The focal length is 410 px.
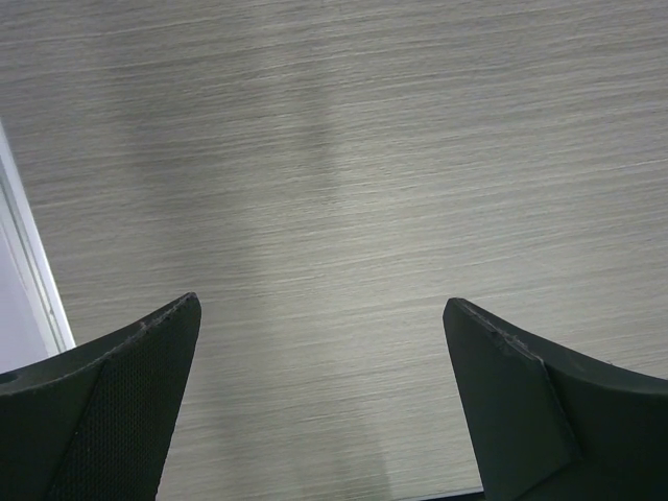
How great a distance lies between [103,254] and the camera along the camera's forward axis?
0.355 m

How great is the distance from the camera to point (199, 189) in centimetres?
34.5

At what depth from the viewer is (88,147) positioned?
33.1 cm

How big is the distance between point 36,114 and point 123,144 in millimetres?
70

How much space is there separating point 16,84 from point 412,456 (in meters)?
0.492

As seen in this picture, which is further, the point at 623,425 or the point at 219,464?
the point at 219,464

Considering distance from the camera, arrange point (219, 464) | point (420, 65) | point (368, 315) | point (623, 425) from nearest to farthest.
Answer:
point (623, 425), point (420, 65), point (368, 315), point (219, 464)

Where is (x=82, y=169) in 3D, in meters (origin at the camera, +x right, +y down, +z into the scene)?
(-0.208, -0.069, 0.335)

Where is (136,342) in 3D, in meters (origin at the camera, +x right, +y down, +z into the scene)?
(-0.049, 0.022, 0.099)

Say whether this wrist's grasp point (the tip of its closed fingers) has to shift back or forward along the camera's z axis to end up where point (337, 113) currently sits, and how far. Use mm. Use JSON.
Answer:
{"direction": "forward", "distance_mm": 185}

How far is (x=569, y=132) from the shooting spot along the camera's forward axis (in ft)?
1.143

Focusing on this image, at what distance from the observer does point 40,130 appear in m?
0.326

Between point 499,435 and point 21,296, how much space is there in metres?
0.408

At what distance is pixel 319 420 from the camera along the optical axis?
16.20 inches

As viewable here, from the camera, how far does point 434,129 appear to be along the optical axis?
1.123ft

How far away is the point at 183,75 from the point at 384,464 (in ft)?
1.371

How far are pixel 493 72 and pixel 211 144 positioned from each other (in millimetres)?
238

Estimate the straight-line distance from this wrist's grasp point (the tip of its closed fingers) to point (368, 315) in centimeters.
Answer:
24.0

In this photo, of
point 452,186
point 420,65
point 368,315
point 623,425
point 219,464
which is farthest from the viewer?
point 219,464

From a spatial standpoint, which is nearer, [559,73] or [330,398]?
[559,73]

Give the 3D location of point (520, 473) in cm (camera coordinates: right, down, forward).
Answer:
(4.3, 5.1, 9.4)

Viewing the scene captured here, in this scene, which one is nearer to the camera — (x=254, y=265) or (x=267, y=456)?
(x=254, y=265)

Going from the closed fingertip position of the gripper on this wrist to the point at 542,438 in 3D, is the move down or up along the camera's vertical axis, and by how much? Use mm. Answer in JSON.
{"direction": "down", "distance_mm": 20}

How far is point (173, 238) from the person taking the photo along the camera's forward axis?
0.355 meters

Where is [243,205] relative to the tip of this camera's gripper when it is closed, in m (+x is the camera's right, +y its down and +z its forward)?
(-0.075, -0.059, 0.201)

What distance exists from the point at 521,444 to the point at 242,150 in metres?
0.301

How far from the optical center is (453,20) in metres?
0.320
